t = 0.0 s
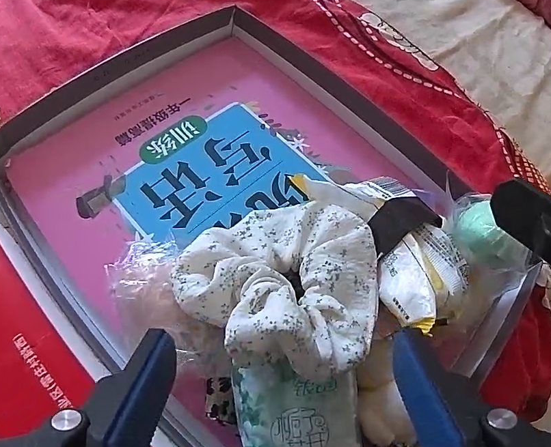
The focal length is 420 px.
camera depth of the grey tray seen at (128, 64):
266 mm
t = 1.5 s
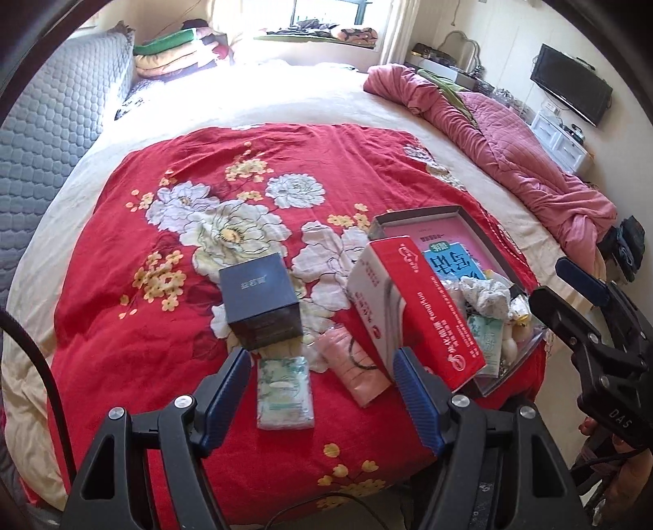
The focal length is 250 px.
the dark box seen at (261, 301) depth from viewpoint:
235 mm
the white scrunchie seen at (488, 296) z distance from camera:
248 mm
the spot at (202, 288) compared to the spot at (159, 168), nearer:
The spot at (202, 288)
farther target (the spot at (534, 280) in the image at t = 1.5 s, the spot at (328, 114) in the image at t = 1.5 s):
The spot at (328, 114) in the image at t = 1.5 s
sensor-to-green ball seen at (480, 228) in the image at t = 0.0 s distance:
194 mm
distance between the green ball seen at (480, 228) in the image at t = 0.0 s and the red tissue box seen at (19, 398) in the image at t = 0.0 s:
214 mm
